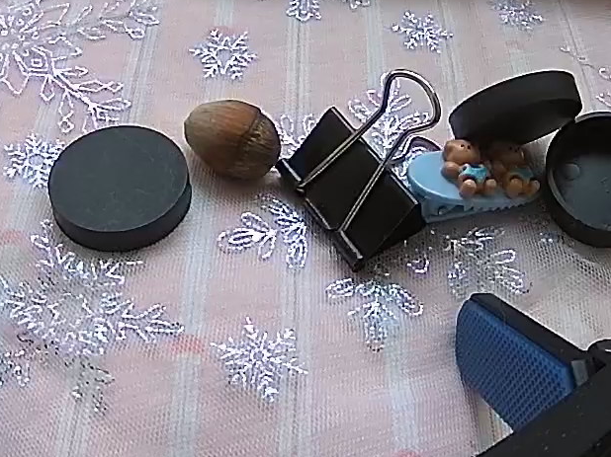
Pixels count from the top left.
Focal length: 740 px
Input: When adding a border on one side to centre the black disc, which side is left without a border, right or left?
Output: right
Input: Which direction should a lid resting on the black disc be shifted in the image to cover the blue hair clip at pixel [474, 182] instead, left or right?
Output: right
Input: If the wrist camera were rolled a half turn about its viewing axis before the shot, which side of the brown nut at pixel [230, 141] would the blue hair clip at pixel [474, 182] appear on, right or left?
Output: left
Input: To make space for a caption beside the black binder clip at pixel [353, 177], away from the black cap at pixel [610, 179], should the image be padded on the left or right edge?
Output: left
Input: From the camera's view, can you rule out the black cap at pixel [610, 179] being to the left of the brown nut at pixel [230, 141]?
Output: yes
